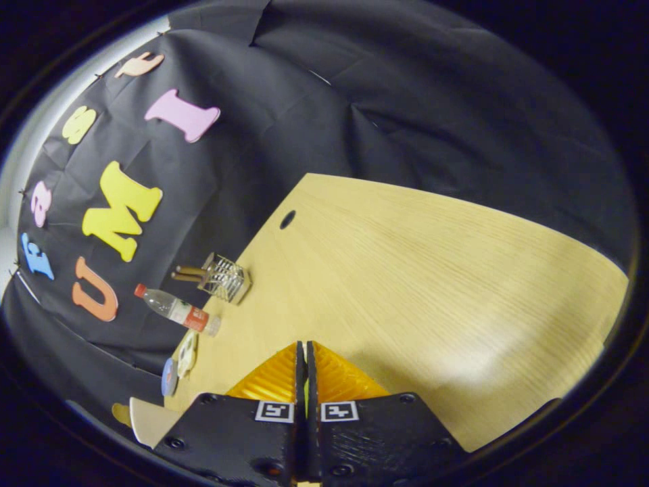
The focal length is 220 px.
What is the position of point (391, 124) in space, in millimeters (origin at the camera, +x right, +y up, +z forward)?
(226, 456, 597)

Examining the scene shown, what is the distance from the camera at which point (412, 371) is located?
13.7cm

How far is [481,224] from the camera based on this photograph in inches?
6.83

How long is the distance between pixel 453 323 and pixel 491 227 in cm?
10.9

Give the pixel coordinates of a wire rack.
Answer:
[225,277]

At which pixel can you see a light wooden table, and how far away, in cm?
(417,284), 19.2 cm

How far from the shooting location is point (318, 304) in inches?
10.87

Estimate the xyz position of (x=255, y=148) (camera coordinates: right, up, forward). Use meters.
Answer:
(-0.243, 0.394, 0.687)

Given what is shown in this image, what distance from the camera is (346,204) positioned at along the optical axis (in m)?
0.38

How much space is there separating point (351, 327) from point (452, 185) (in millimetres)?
694

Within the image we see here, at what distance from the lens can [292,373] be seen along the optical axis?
0.10 m

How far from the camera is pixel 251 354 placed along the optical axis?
12.14 inches

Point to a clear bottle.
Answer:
[177,309]

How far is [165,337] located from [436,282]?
1133mm

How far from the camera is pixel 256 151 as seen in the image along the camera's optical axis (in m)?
0.69

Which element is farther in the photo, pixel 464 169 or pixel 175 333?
pixel 175 333

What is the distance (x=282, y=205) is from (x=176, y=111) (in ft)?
1.98

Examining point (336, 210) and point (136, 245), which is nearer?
point (336, 210)

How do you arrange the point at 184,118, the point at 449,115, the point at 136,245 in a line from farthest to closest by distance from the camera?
the point at 136,245
the point at 184,118
the point at 449,115

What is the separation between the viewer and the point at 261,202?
771 millimetres
